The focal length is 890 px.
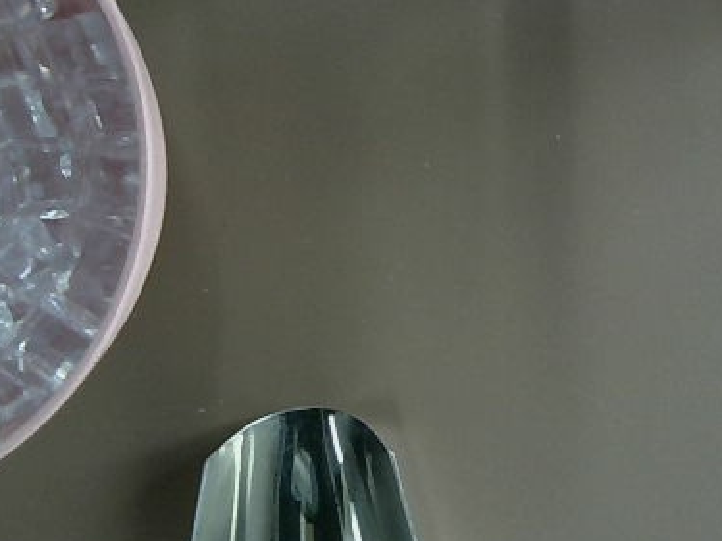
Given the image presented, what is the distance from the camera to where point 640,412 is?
1.114 ft

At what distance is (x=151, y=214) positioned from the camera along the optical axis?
10.30 inches

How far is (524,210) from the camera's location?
34.0 centimetres

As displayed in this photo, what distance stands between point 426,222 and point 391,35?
0.240ft

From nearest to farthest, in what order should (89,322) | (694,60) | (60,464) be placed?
(89,322)
(694,60)
(60,464)

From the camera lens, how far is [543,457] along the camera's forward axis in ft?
1.128

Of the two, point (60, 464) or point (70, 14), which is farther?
point (60, 464)

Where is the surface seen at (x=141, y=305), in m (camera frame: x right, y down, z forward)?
(-0.085, 0.013, 0.356)

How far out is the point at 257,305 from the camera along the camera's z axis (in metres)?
0.351

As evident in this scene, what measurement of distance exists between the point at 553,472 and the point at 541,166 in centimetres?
11.9

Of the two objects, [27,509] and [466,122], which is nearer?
[466,122]

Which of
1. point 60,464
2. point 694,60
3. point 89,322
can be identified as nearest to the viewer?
point 89,322

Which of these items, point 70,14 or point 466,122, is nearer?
point 70,14

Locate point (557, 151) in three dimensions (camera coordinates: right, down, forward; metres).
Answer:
(0.076, -0.046, 0.338)

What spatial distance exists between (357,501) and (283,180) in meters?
0.125

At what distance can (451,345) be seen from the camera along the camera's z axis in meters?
0.345

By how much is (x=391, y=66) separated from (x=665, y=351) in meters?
0.153

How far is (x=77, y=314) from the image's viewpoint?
0.939 ft

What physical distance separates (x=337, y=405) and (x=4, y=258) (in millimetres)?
131

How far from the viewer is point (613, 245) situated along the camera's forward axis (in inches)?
13.29

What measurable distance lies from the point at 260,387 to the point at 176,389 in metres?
0.033

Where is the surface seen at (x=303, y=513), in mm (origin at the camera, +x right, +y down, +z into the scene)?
(-21, 90, 333)

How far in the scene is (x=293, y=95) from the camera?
346 mm
